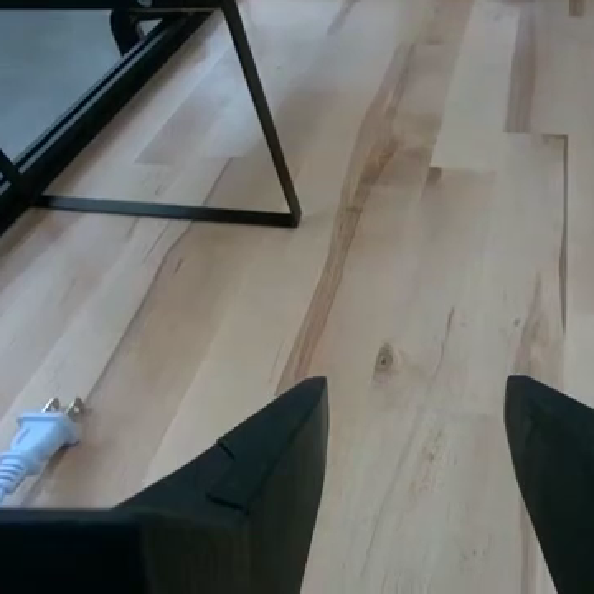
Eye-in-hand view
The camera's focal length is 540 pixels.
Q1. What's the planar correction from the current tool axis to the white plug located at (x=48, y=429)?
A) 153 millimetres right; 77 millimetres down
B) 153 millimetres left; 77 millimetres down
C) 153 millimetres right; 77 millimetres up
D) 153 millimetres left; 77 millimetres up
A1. B)

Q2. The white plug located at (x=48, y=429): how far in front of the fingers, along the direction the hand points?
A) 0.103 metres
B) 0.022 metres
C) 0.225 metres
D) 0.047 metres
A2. A)

